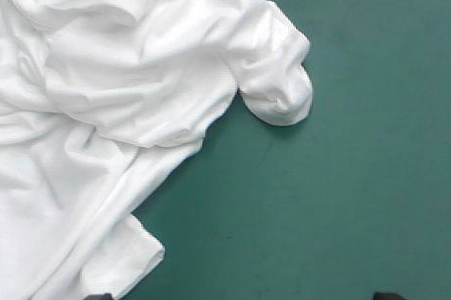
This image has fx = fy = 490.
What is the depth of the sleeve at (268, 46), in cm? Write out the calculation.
Real span ~ 6.8 cm
Edges: (228, 66), (299, 31)
Span in the image = sqrt((299 - 228)**2 + (66 - 31)**2) = 79 px
Distance from the camera = focal length * real span / span in the image = 490 * 6.8 / 79 = 42.2 cm
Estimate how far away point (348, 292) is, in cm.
33.6
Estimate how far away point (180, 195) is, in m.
0.379
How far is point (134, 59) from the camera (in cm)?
36.7
